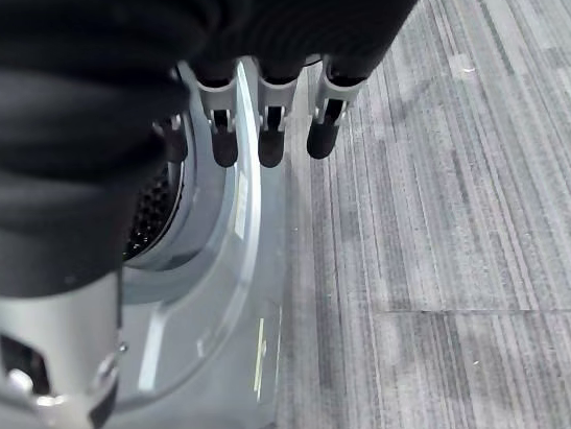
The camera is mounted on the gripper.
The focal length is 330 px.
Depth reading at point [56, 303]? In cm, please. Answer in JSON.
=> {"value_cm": 6.4}
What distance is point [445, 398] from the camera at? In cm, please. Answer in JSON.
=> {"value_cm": 45.5}
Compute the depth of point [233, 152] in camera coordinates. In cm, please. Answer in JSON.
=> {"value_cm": 20.9}
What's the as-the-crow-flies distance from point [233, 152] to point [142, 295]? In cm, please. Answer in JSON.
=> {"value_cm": 14.2}
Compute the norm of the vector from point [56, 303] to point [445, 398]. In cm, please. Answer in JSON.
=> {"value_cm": 52.8}
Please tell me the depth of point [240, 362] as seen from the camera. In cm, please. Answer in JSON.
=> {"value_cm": 40.1}
